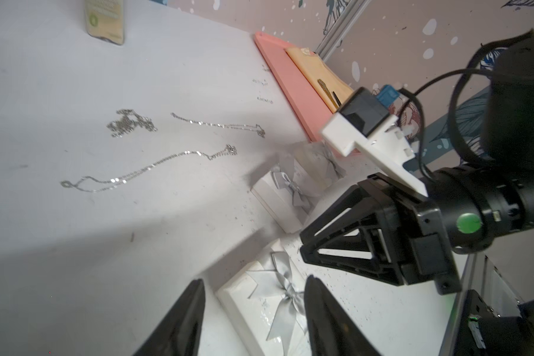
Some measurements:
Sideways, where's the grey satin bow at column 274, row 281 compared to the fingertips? 0.7in to the right
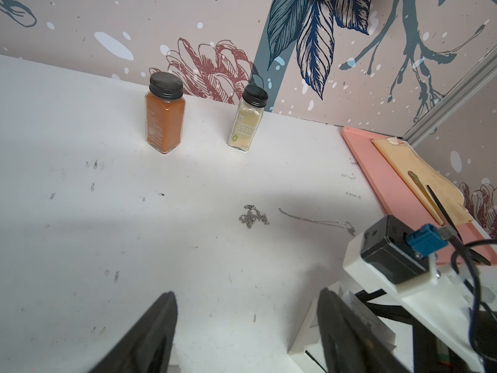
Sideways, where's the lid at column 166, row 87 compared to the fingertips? 4.1in to the left
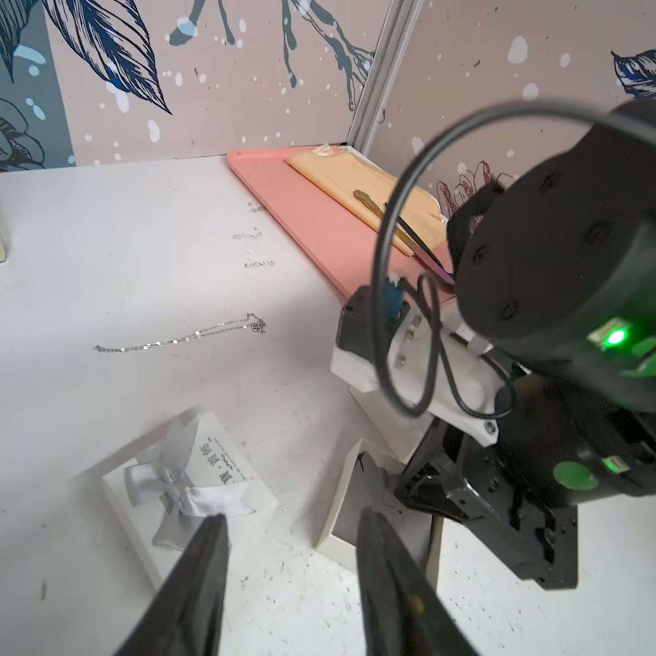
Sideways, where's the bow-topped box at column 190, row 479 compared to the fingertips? 2.4in to the left
